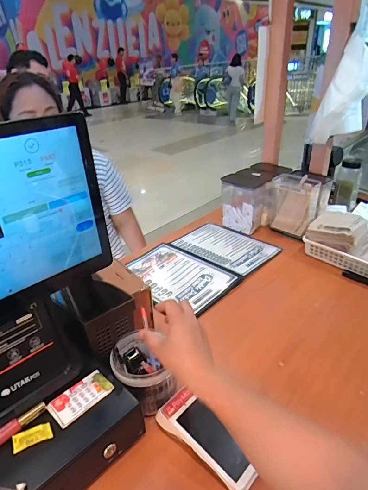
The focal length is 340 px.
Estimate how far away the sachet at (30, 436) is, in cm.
48.3
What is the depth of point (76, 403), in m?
0.537
